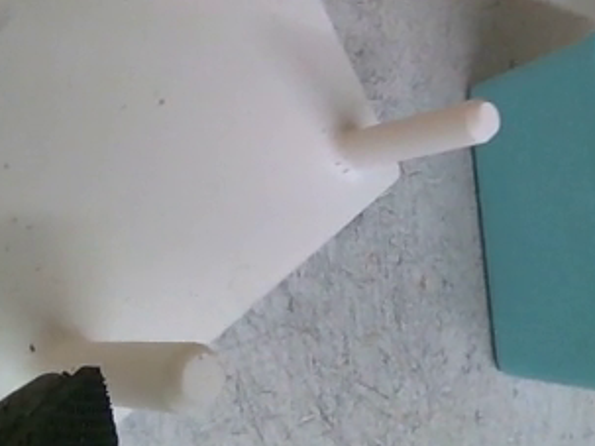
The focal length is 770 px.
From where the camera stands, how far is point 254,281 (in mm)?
236

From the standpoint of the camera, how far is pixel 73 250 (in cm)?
20.1

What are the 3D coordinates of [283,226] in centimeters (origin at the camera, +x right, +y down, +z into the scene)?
(-0.4, 0.1, 24.4)

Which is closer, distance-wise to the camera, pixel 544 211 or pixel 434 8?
pixel 544 211

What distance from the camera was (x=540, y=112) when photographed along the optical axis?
0.305 metres

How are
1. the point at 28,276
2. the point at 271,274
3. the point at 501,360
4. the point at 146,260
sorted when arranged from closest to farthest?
the point at 28,276 → the point at 146,260 → the point at 271,274 → the point at 501,360

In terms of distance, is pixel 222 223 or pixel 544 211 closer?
pixel 222 223

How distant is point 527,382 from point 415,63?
0.502ft

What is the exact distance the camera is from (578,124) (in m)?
0.290

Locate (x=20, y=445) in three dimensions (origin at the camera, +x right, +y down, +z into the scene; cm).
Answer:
(-2.7, 2.1, 8.1)

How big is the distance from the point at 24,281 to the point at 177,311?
4.2 cm

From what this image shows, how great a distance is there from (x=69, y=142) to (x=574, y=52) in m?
0.196

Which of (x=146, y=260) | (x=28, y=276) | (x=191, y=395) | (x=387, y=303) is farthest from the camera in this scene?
(x=387, y=303)

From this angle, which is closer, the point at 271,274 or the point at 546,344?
the point at 271,274

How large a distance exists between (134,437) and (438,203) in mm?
157

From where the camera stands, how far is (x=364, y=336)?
0.285 meters

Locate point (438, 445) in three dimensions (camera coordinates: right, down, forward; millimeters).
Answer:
(56, 87, 304)

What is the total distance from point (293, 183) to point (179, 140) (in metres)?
0.043

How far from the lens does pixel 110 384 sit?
0.555 ft

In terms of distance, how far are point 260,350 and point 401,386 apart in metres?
0.068

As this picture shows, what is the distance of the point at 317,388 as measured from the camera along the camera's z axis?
26.8 cm

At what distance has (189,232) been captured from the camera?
223 mm

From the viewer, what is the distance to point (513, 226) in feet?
1.047
